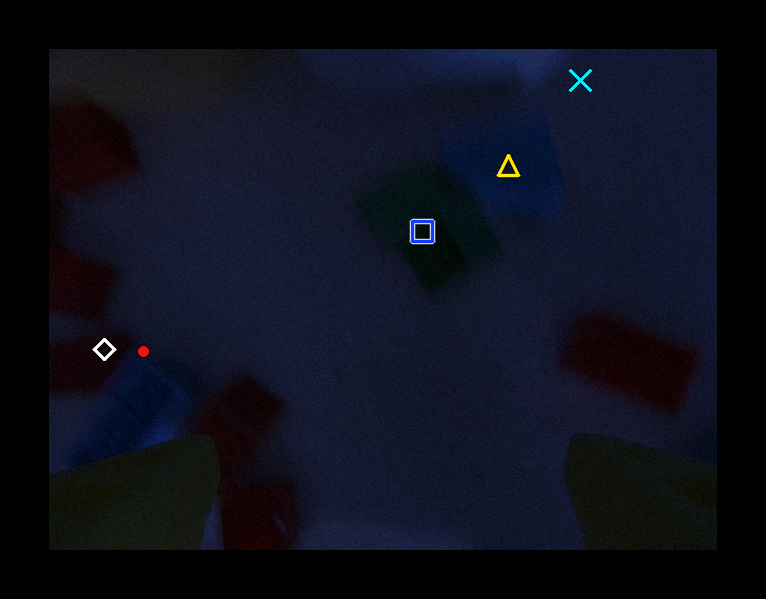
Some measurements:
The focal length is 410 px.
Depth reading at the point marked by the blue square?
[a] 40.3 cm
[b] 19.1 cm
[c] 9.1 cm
b
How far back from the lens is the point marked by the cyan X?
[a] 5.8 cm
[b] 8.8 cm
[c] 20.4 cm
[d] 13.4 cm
c
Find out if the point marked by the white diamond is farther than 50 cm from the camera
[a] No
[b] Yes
a
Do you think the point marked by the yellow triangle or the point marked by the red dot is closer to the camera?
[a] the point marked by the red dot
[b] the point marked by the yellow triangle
b
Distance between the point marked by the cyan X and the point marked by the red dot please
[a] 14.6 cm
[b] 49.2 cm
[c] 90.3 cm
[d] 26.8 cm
d
